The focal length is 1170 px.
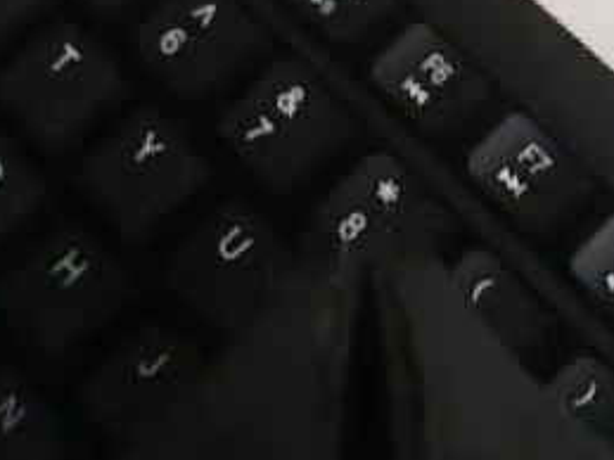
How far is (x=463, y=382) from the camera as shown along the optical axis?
0.087 m

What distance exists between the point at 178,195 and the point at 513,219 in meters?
0.046

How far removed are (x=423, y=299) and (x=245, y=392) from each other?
0.84 inches

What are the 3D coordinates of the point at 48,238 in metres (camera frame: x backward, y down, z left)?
(-0.167, 0.001, 0.036)

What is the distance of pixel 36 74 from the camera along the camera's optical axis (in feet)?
0.556

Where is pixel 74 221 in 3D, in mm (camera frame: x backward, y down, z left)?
(-167, -1, 32)

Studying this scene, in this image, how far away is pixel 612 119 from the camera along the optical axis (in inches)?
6.25

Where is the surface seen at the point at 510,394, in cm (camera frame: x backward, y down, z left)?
(-8.6, 1.2, -1.5)

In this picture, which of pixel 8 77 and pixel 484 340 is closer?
pixel 484 340

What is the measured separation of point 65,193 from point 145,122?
1.5 cm

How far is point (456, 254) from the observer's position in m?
0.158

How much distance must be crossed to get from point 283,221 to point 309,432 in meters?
0.083

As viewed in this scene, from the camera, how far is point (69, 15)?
6.69 inches

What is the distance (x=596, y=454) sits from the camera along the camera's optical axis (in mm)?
78

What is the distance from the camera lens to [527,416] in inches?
3.26

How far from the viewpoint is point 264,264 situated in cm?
16.2

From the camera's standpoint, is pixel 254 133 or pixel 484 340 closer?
pixel 484 340

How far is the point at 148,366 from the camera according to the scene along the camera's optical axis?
163mm
